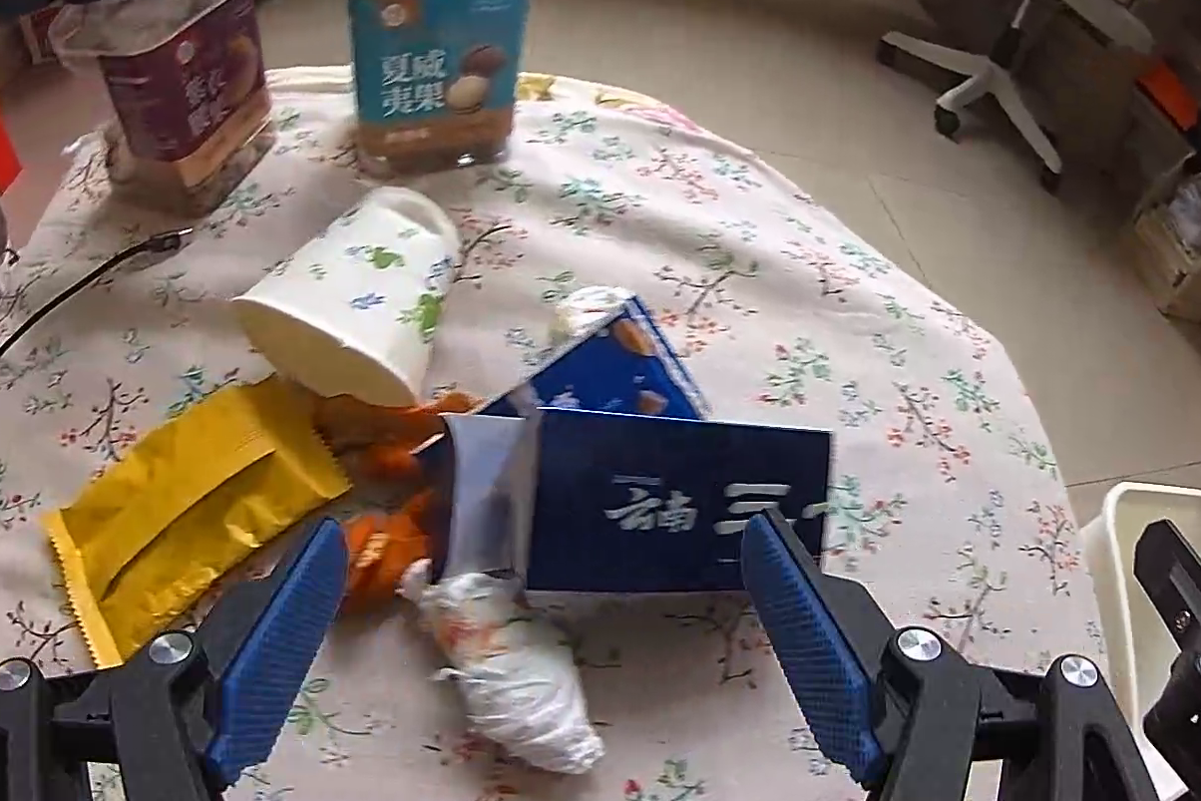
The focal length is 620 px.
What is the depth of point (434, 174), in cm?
34.5
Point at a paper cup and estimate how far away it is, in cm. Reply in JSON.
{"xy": [359, 313], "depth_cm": 22.4}
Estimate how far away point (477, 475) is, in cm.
17.7
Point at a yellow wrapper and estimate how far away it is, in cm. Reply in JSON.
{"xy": [200, 503], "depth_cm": 20.2}
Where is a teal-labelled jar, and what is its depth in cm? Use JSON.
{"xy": [439, 34], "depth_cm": 27.8}
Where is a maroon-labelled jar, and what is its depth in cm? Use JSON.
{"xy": [180, 64], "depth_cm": 24.0}
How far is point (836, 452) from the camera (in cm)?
26.8
